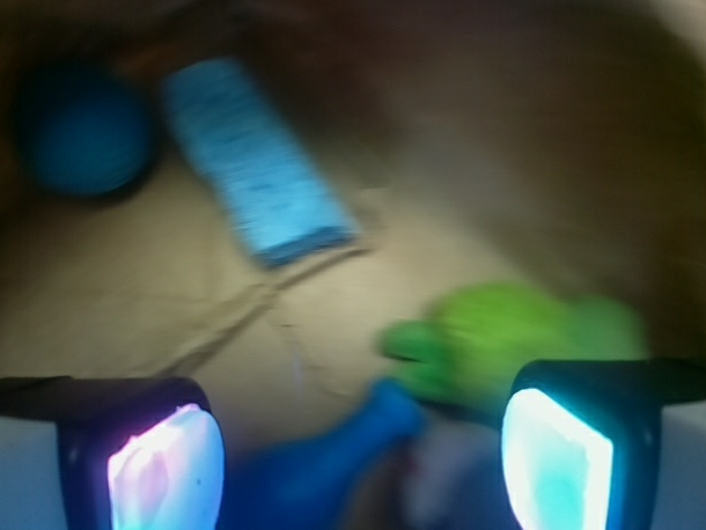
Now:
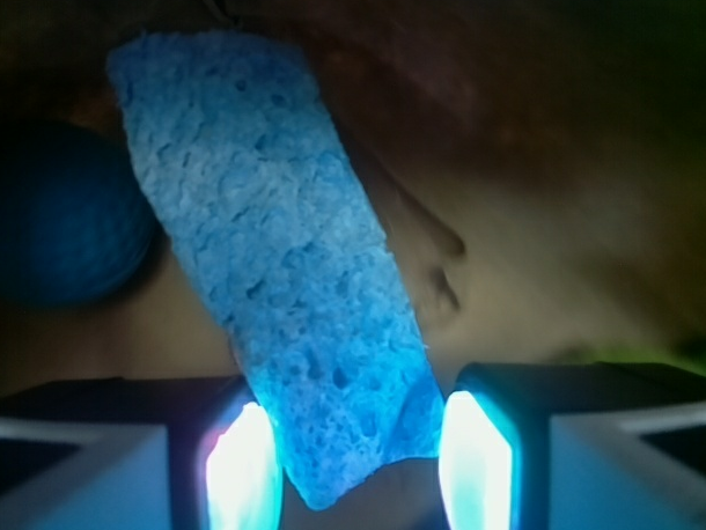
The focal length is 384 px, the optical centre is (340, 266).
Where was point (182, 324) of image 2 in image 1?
[146, 236]
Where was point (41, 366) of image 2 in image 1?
[28, 256]
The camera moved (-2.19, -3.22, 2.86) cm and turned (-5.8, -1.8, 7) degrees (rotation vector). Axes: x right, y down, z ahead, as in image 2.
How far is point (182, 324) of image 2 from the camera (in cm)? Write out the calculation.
Match in image 1: (146, 236)
Lens distortion: small
With the camera's turn undone = (146, 236) rotated by (5.8, 1.8, -7) degrees = (155, 220)
Shift in y = 220 - 324 = -104 px
Pixels from centre = 220 - 266 = -46 px
Depth = (focal length × move down - pixels from centre × move ahead) / shift = (384 × (-3.22) - (-46) × 2.86) / (-104) = (-1236.48 - (-131.56)) / (-104) = -1104.92 / (-104) = 10.6 cm
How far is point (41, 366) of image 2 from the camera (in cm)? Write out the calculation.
Match in image 1: (28, 256)
Lens distortion: too large to triangulate
Depth ≈ 10.4 cm
